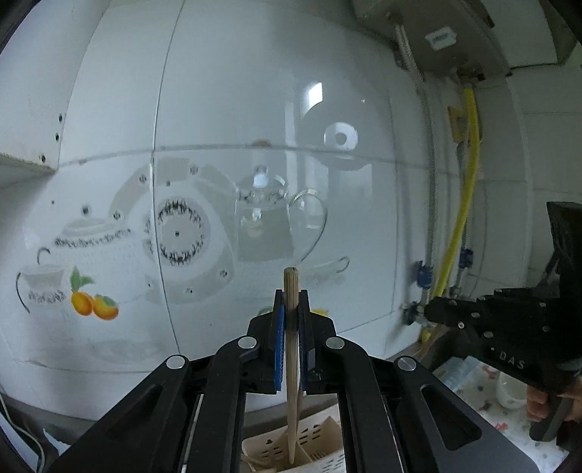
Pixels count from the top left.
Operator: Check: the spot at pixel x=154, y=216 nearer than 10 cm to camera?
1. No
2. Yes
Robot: 1. No
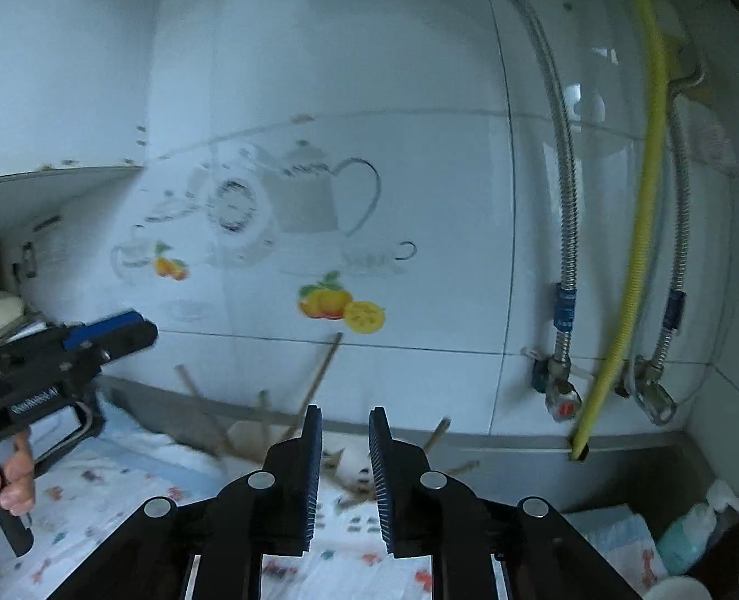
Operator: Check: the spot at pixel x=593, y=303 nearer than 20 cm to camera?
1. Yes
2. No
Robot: 2. No
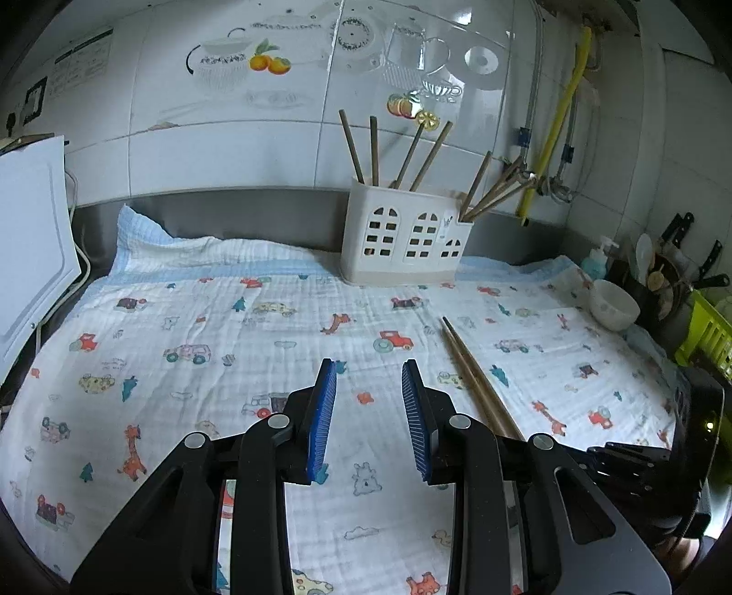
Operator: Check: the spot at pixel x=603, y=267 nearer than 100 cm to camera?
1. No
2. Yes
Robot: 2. Yes
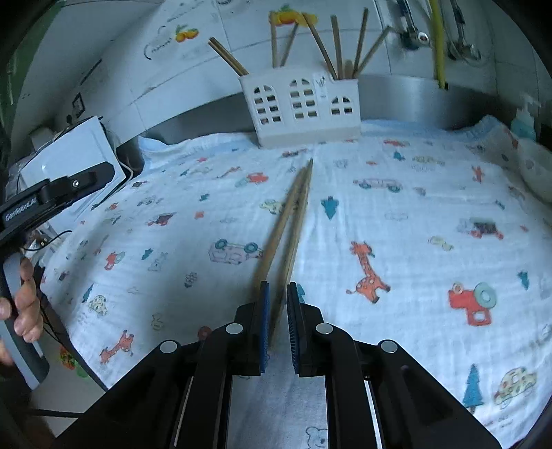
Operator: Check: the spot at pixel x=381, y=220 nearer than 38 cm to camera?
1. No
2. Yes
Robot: 2. Yes
